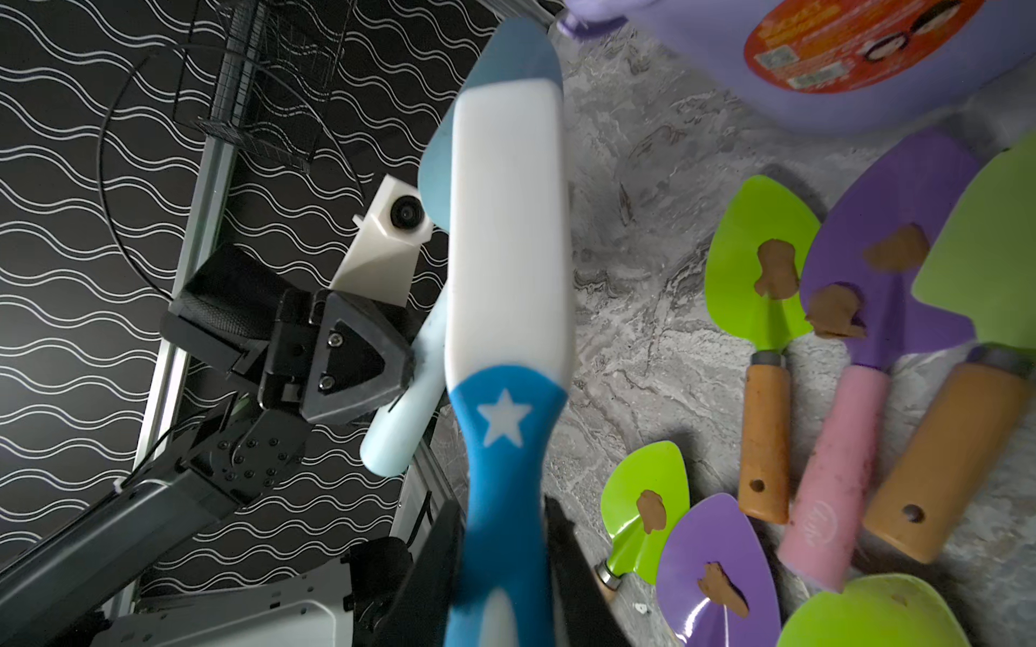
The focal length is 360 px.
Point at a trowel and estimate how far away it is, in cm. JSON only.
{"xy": [768, 227], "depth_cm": 23.8}
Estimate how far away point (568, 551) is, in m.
0.076
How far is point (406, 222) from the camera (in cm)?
21.8
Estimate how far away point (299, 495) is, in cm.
61.9
